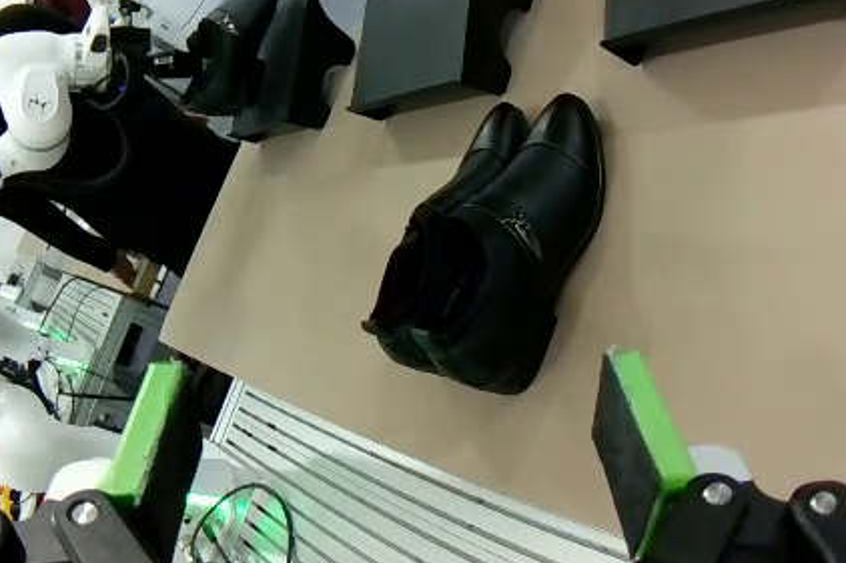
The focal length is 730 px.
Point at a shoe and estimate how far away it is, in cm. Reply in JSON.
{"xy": [516, 237], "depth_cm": 55.1}
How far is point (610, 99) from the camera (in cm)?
64.0
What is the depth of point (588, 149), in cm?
60.2
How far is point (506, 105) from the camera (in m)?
0.704
